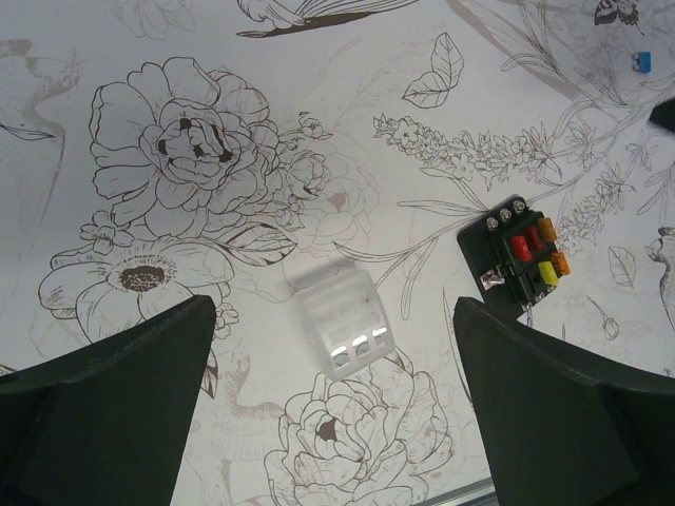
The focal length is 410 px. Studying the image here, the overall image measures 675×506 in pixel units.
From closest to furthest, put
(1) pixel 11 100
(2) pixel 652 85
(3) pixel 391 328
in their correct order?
(1) pixel 11 100 → (3) pixel 391 328 → (2) pixel 652 85

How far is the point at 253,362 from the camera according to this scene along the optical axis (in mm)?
256

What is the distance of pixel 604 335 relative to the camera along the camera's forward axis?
372 millimetres

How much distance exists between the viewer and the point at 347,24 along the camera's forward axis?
0.277m

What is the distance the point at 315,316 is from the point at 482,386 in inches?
5.65

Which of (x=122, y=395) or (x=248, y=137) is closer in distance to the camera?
(x=122, y=395)

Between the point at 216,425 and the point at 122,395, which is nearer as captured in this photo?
the point at 122,395

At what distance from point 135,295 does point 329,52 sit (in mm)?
195

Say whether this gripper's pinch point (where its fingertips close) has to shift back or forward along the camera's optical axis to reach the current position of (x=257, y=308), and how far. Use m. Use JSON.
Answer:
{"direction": "forward", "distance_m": 0.107}

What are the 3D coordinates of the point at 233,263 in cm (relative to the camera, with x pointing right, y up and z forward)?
(-6.4, -0.5, 25.1)

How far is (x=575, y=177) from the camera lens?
35.6 cm

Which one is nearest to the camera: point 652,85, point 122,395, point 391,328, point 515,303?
point 122,395

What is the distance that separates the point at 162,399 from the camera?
10.7 centimetres

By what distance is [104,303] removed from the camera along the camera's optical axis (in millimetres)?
226

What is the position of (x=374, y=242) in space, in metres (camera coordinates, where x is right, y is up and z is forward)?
(0.025, 0.008, 0.286)

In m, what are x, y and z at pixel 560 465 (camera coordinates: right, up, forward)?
(0.043, -0.041, 0.079)

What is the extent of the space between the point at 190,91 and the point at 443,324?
23.1 centimetres

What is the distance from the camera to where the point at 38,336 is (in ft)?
0.705

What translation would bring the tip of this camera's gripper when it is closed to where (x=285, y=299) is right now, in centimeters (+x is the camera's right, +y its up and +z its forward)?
(-2.7, -1.1, 11.3)

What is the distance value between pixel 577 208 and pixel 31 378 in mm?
393

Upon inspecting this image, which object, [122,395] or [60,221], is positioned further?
[60,221]

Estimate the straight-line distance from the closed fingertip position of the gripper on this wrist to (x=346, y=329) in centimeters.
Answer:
11.1

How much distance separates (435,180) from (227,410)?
21.1 centimetres

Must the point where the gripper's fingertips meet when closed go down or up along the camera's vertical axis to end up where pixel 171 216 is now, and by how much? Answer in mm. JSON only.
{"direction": "up", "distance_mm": 40}

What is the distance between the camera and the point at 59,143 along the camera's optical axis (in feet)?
0.713

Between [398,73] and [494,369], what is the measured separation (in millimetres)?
240

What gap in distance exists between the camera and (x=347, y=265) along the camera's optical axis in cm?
27.9
